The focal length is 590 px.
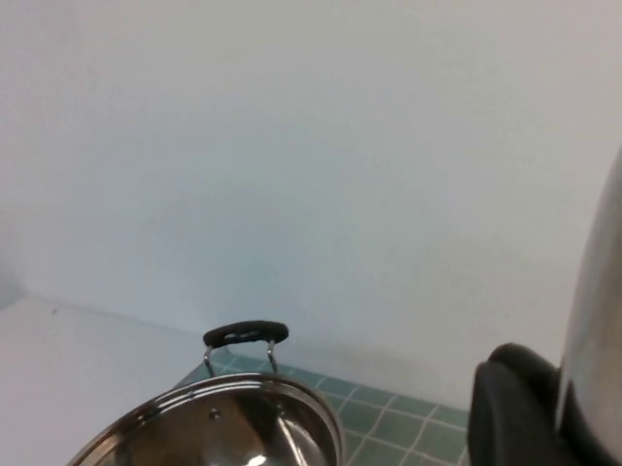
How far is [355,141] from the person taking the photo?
518 millimetres

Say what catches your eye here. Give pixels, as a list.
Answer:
- shiny lid (594, 341)

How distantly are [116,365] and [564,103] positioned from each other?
0.658 m

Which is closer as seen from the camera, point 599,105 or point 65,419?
point 599,105

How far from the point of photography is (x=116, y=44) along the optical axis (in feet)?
2.084

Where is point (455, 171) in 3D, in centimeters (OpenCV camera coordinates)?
(11.9, -6.1, 47.7)

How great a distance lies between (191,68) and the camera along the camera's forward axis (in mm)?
589

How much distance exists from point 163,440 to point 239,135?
0.977 feet

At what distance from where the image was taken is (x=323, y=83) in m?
0.507

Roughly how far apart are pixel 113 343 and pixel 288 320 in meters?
0.325

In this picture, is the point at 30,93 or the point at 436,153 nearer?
the point at 436,153

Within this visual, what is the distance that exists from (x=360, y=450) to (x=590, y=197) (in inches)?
12.52

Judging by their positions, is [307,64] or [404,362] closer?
[307,64]

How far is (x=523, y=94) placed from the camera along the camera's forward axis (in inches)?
16.44

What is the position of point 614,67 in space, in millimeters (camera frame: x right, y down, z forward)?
(194, -114, 376)

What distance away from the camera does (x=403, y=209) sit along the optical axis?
1.724 ft

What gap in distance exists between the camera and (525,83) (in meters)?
0.414

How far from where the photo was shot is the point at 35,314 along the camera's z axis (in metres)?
1.043
